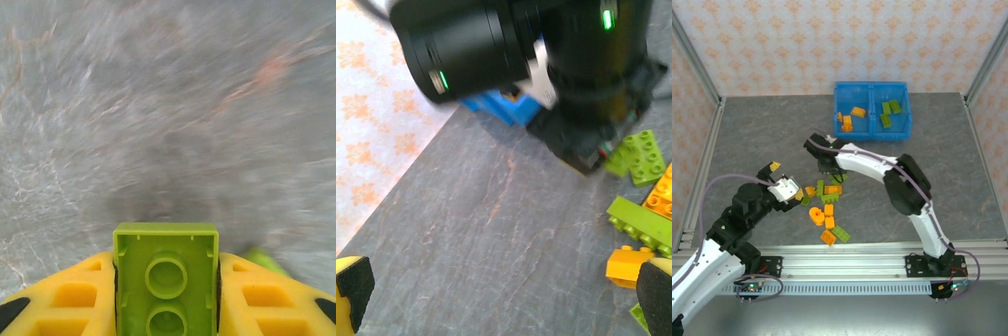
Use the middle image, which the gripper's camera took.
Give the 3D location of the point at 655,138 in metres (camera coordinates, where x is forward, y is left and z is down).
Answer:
(0.304, -0.168, -0.032)

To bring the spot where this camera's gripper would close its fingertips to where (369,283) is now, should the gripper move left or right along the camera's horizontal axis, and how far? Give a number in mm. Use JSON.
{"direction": "left", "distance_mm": 46}

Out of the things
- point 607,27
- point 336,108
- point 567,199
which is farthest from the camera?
point 336,108

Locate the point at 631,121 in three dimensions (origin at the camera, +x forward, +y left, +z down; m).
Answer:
(0.206, -0.095, -0.035)

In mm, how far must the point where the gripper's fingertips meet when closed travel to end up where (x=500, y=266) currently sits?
250

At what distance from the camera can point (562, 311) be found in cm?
26.1

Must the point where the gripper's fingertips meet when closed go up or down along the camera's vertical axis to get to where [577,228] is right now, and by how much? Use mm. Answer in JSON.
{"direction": "down", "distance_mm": 31}

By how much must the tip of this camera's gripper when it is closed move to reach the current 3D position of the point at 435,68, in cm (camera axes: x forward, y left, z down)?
(4.6, 3.5, -8.6)

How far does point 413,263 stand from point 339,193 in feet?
0.874

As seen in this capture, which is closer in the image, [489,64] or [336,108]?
[489,64]

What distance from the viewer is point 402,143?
23.98 inches

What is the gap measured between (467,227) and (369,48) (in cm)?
39.5

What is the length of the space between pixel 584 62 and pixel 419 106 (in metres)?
0.519

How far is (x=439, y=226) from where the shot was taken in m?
0.438

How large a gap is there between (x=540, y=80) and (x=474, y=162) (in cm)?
26.4

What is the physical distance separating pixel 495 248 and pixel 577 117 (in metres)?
0.216

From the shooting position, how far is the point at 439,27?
13.3 cm

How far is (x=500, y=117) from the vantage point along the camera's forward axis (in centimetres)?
46.1

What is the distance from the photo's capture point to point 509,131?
472 mm

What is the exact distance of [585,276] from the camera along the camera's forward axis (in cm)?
26.6

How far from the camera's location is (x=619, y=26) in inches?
4.97

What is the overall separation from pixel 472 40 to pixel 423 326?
35.2 centimetres

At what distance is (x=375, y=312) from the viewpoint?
0.416 m

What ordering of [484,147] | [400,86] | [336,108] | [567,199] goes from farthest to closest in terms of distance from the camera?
[400,86], [336,108], [484,147], [567,199]

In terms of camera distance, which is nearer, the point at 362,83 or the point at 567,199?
the point at 567,199

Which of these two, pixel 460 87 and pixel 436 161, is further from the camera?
pixel 436 161

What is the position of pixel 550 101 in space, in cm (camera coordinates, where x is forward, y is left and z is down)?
(22.7, -3.8, -5.5)
